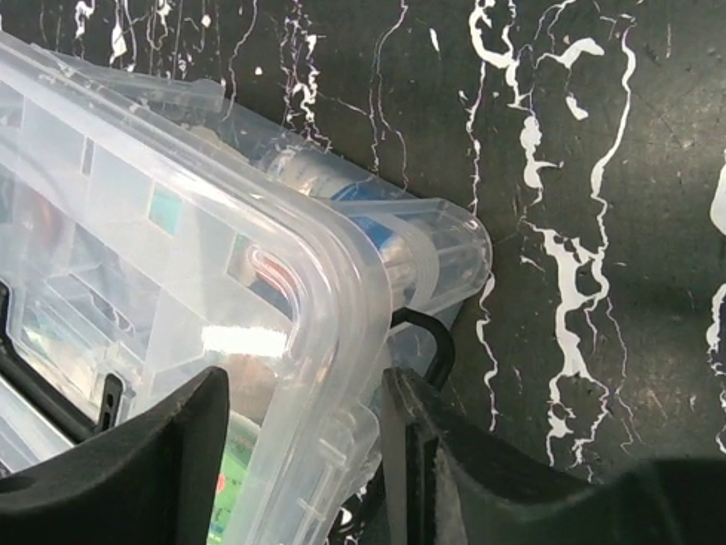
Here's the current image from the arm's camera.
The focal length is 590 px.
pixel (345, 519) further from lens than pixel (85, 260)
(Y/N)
Y
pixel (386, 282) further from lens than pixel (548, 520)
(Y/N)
Y
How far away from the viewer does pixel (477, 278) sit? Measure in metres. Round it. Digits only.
0.25
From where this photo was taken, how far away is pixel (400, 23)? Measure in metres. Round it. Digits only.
0.27
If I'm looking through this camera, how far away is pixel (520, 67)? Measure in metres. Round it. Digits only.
0.24
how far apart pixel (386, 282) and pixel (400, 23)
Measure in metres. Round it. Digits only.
0.15
